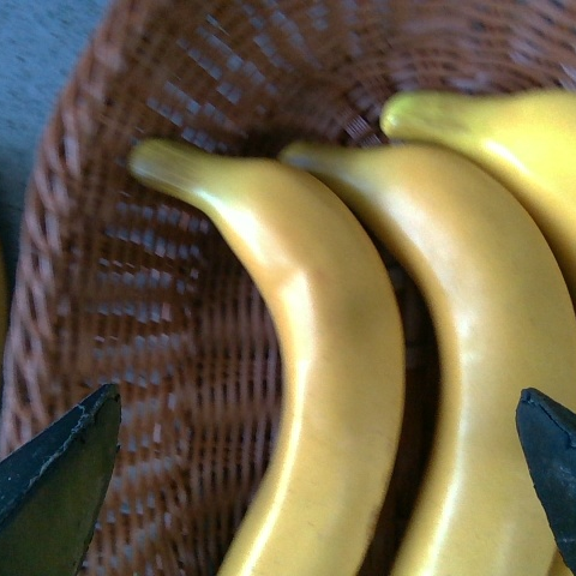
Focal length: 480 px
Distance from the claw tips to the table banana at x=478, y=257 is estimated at 6.3 cm.
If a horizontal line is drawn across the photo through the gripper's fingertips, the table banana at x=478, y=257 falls above it.
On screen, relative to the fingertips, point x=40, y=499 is lower.
